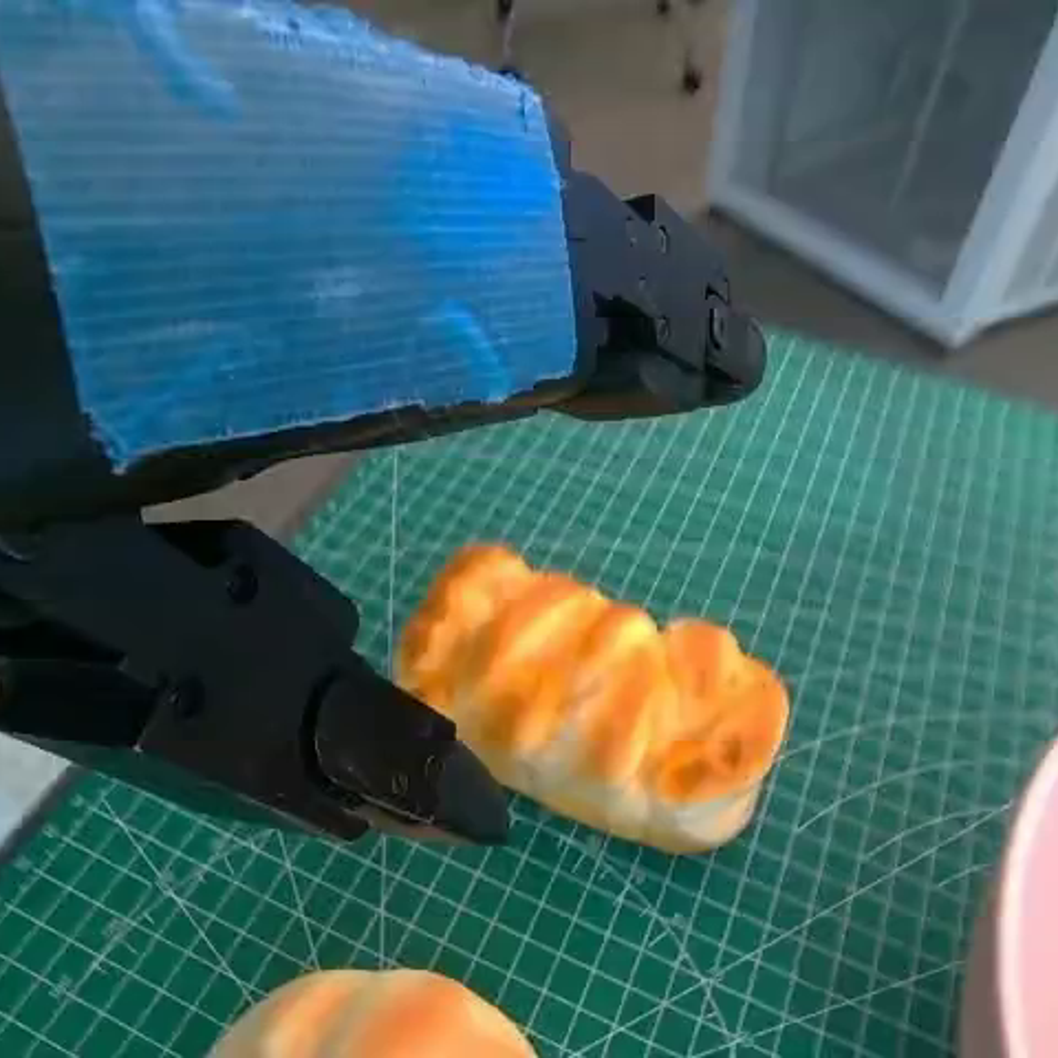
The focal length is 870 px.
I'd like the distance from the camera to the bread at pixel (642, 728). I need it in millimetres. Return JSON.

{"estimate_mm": 213}

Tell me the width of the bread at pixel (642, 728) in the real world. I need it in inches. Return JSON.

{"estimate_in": 2.2}

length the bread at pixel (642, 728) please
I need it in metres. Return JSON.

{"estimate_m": 0.102}

